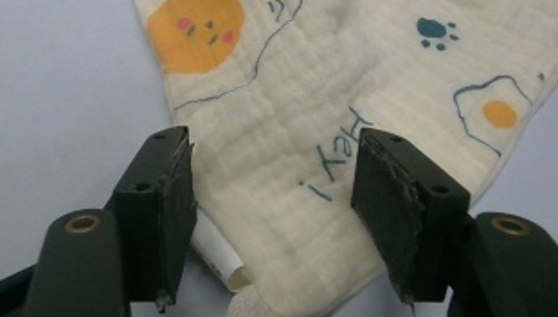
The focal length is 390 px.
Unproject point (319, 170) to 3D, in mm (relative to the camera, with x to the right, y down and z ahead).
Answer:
(10, 3, 105)

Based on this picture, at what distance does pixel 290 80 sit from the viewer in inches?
4.38

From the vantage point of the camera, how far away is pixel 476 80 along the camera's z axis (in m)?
0.126

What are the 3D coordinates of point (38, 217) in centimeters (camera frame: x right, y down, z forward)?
(-6.7, 1.6, 10.2)

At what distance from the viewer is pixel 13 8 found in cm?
14.0

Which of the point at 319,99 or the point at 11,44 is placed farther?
the point at 11,44

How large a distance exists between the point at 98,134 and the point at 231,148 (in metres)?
0.045

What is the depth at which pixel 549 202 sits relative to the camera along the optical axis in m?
0.120

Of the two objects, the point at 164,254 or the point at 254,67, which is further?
the point at 254,67

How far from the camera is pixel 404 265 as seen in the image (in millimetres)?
77

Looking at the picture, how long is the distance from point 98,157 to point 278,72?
5.9 centimetres

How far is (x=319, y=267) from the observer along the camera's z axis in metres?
0.092

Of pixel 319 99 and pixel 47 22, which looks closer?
pixel 319 99

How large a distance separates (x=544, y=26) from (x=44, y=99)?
6.94 inches

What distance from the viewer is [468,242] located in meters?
0.070

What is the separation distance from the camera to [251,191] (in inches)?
3.98

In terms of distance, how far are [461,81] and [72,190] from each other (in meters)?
0.121
